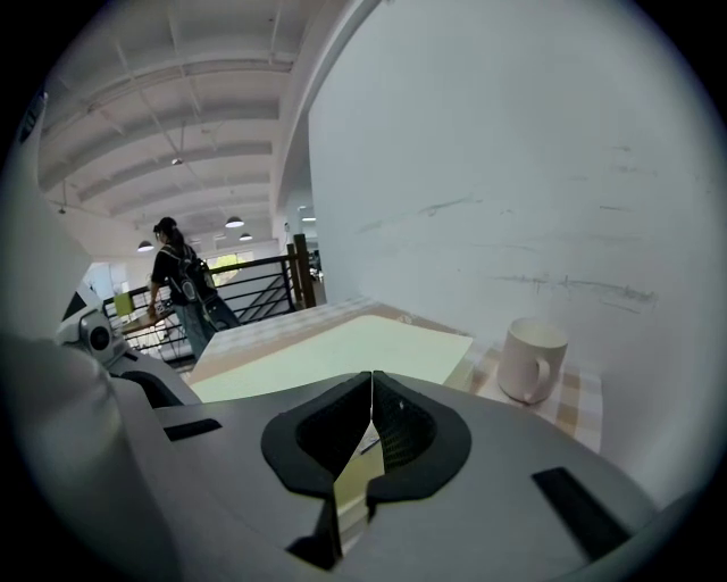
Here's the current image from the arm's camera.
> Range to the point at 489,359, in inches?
roughly 10 inches
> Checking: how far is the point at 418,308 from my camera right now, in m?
roughly 0.47 meters
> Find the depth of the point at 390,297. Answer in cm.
roughly 58 centimeters
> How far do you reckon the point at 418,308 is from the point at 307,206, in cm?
roughly 478 centimeters
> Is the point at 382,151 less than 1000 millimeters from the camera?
yes
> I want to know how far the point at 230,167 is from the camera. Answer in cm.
roughly 307 centimeters
